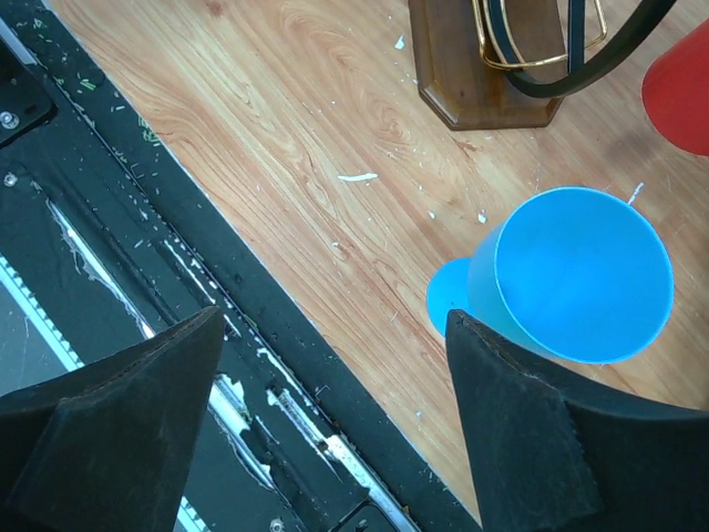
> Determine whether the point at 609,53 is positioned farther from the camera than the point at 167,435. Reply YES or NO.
YES
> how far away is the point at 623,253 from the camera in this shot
21.9 cm
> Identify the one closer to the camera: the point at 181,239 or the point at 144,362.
The point at 144,362
